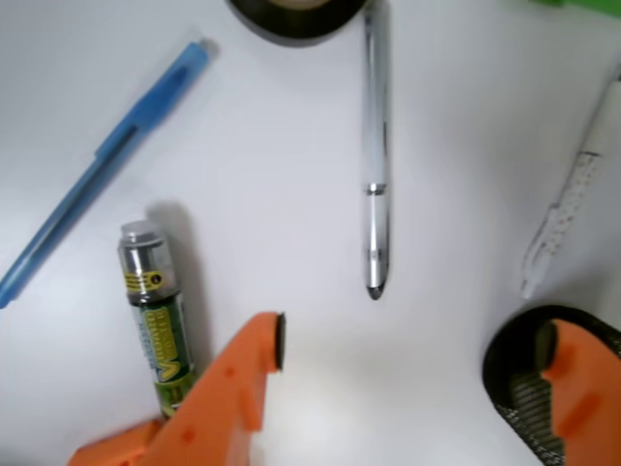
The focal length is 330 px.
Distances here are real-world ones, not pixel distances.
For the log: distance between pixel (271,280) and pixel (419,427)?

about 14.7 cm

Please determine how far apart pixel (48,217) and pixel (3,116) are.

about 4.4 cm

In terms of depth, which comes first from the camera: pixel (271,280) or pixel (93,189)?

pixel (93,189)

